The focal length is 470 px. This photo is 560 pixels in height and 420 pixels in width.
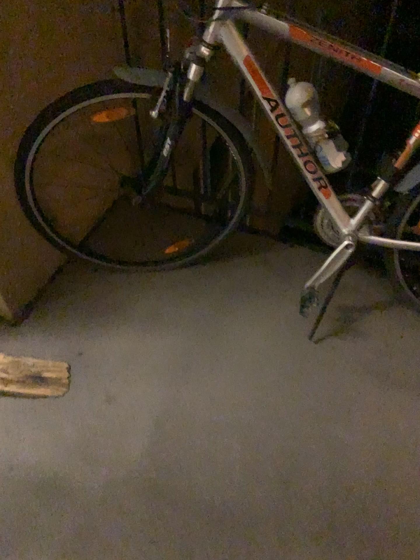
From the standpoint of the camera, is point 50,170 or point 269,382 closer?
point 269,382

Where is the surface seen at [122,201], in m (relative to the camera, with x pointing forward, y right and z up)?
(1.86, -0.35, 0.29)

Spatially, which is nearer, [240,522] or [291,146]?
[240,522]

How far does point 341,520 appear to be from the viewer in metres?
1.08

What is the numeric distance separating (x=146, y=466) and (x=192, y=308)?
0.51 meters

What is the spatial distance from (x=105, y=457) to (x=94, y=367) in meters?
0.28

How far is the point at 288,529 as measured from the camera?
1.07 meters

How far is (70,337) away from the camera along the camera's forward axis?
4.74ft

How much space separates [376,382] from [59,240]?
3.45 ft

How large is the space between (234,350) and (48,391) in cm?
55

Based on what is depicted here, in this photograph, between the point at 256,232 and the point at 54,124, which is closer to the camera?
the point at 54,124

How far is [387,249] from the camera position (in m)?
1.36

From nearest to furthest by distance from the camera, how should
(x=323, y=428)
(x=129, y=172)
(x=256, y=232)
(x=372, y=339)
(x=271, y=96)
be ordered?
(x=271, y=96)
(x=323, y=428)
(x=372, y=339)
(x=256, y=232)
(x=129, y=172)

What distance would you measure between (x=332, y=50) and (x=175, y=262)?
84 centimetres

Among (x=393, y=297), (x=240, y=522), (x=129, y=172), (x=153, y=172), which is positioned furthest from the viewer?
(x=129, y=172)

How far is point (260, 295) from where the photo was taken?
154cm

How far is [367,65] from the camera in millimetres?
1022

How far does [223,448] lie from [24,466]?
0.51 meters

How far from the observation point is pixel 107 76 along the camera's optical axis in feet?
5.09

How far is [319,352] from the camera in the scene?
4.55 ft

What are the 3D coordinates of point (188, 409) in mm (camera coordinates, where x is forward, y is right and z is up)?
(1277, -57, -370)

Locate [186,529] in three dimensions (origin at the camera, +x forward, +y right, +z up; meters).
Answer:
(1.08, -0.05, -0.59)

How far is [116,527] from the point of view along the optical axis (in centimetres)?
109
